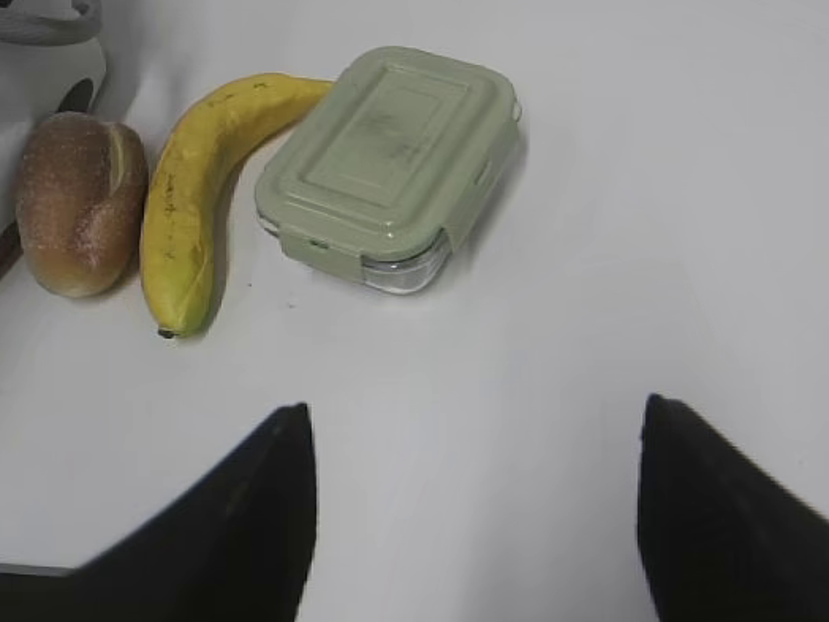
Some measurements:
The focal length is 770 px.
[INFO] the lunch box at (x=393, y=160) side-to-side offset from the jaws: left: 1.4 in
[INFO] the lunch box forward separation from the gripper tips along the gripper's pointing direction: 11.5 in
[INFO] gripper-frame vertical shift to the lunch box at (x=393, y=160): down: 1.1 in
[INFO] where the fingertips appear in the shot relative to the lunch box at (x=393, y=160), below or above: below
